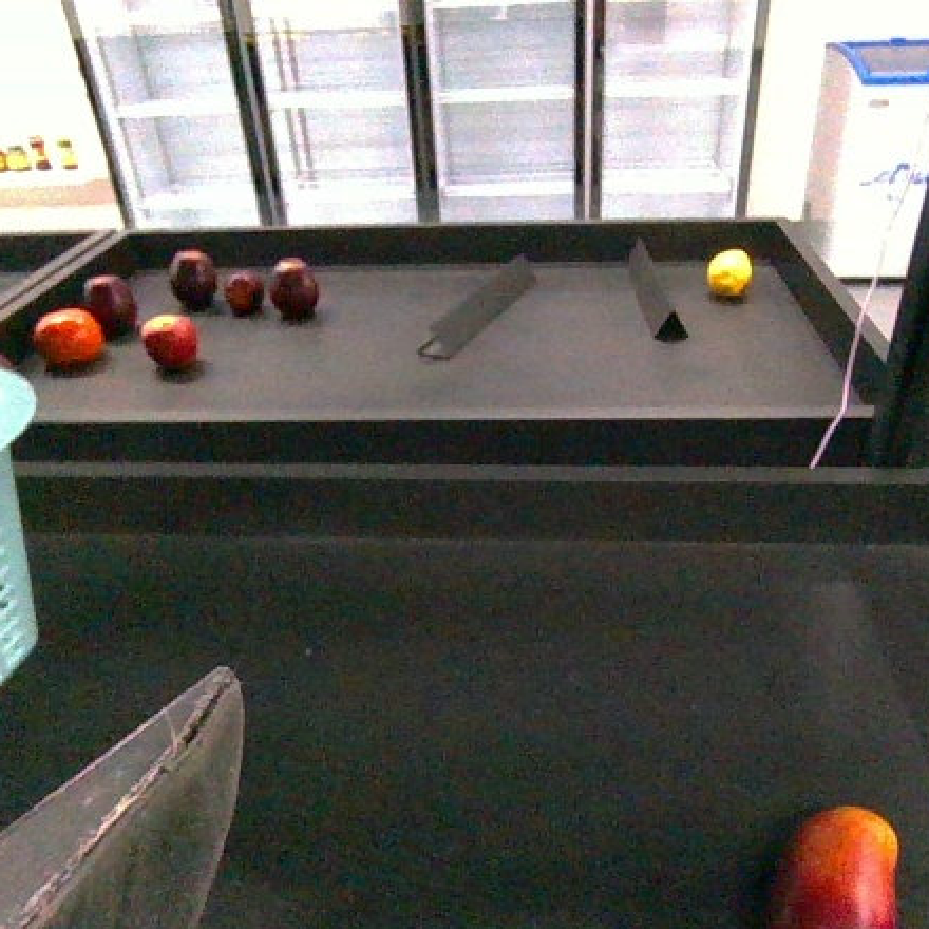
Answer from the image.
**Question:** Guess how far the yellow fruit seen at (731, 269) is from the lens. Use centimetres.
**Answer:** 131.8 centimetres

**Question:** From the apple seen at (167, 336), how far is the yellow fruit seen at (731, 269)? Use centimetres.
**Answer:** 84.2 centimetres

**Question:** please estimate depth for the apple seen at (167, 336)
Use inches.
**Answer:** 44.4 inches

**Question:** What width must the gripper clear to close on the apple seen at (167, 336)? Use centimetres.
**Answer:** 6.9 centimetres

